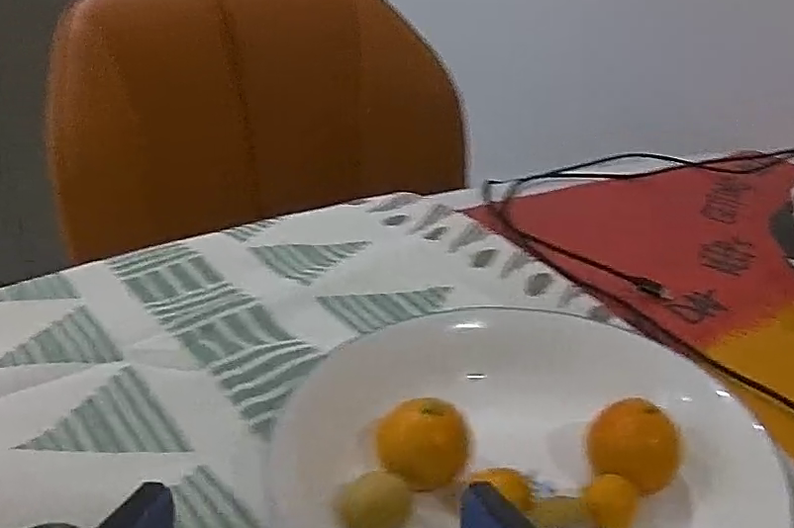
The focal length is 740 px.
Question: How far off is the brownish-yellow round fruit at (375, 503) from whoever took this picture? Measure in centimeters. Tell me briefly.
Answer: Close to 26.3 cm.

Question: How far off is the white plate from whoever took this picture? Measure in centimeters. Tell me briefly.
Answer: Close to 33.2 cm.

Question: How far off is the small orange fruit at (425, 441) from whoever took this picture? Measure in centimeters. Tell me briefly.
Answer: Close to 28.1 cm.

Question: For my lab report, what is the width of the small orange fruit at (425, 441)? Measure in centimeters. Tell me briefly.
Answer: The small orange fruit at (425, 441): about 3.7 cm.

